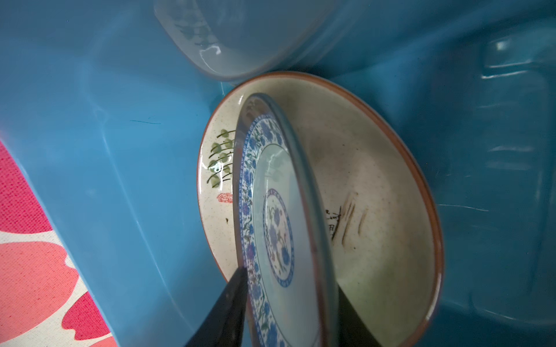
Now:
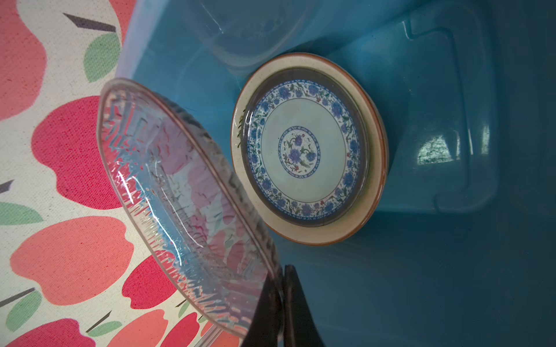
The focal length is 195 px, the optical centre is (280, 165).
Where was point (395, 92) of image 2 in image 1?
[440, 146]
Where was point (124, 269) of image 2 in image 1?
[64, 300]
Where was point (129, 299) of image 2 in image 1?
[72, 331]
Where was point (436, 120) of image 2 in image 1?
[499, 198]
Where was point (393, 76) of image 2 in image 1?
[441, 124]
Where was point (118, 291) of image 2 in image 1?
[55, 324]
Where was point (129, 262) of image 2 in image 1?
[72, 291]
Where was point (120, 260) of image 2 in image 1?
[59, 290]
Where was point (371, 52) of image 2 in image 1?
[413, 83]
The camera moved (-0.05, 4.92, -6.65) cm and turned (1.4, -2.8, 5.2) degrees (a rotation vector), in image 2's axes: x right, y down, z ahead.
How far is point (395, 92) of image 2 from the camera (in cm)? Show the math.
Match in image 1: (440, 146)
Lens distortion: small
Corrected for the turn = (440, 146) rotated by (-1.4, 2.8, -5.2) degrees = (454, 135)
Shift in x = 454 - 395 = 59 px
Pixels from centre = 454 - 280 = 174 px
Depth = (focal length × move right - pixels from centre × move ahead) / shift = (195 × (-0.05) - 174 × (-6.65)) / 59 = (-9.75 - (-1157.1)) / 59 = 1147.35 / 59 = 19.4 cm
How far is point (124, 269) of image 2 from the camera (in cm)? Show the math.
Match in image 1: (64, 300)
Lens distortion: small, but non-square pixels can throw off triangulation
Estimated depth ≈ 41.4 cm
